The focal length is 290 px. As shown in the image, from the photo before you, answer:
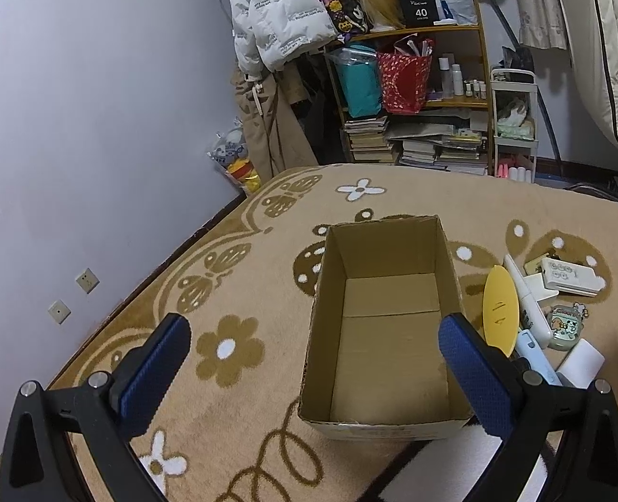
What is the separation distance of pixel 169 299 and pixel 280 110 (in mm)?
1030

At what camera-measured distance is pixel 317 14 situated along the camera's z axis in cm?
77.7

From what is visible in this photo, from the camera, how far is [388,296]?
0.404 m

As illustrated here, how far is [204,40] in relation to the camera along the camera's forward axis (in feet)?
3.847

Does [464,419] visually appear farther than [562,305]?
No

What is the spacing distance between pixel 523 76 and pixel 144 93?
157.4 centimetres

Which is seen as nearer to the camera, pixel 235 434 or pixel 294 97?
pixel 235 434

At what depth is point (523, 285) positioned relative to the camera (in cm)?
30.8

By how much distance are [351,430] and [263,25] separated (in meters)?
1.098

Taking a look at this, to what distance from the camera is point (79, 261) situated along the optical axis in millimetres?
980

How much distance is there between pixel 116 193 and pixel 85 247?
0.277 m

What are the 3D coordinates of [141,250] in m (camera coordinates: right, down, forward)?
(-0.778, 0.007, 1.211)

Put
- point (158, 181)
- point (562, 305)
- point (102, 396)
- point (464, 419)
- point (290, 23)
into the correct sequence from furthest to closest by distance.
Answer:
1. point (158, 181)
2. point (290, 23)
3. point (562, 305)
4. point (464, 419)
5. point (102, 396)

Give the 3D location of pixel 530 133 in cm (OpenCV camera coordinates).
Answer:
(87.4, -44.6, 84.2)

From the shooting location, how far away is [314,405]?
10.11 inches

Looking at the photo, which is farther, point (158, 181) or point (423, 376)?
point (158, 181)

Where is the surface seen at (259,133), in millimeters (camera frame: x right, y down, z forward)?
(-235, -545, 1280)

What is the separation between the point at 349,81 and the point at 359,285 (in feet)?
3.210

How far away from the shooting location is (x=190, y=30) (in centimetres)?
109.5

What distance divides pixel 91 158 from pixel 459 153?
1599 mm

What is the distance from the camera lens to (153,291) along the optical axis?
0.570 metres

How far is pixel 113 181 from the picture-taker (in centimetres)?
104.4

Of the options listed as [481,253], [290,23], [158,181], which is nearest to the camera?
[481,253]
